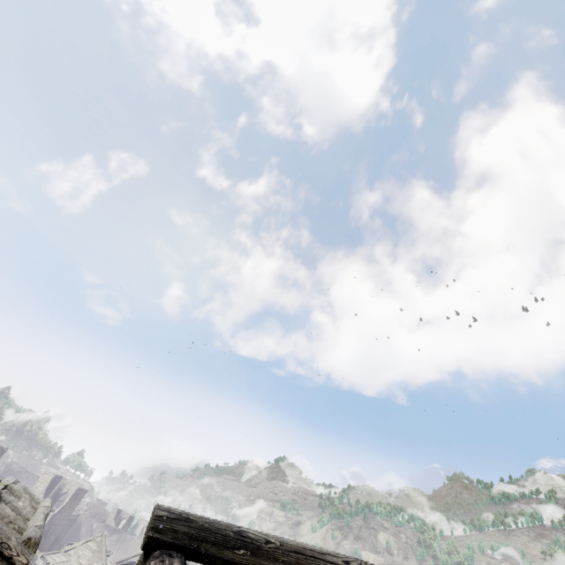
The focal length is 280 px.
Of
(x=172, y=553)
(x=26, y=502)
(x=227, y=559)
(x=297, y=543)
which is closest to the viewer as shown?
(x=172, y=553)

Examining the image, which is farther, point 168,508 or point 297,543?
point 297,543

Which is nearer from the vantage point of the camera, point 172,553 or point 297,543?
point 172,553

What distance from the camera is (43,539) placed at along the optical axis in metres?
43.1

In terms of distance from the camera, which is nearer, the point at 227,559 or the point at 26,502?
the point at 227,559

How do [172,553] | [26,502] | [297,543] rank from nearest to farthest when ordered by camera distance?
[172,553] < [297,543] < [26,502]

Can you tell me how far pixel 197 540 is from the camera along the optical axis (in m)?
3.43

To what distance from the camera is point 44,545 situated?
150 ft

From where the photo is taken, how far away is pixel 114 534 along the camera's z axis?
239 ft

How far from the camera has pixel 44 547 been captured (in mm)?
45938

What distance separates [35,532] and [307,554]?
10.4 m

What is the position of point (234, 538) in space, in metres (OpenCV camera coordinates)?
(-0.62, 3.27, 3.62)

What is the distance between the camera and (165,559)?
313 centimetres

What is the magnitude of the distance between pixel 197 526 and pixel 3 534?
368 inches

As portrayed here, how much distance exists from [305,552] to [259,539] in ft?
2.36

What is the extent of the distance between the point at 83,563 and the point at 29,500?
1209 inches

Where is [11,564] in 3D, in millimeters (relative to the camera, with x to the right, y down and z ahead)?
(-7614, 7937, 7949)

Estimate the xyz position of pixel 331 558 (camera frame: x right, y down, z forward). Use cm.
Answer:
(69, 390, 399)

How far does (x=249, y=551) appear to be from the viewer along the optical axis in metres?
3.60

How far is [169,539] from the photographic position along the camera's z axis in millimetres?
3352

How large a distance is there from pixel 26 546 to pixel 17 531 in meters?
2.04

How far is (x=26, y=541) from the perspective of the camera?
8414 mm

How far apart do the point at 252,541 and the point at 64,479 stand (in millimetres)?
71783
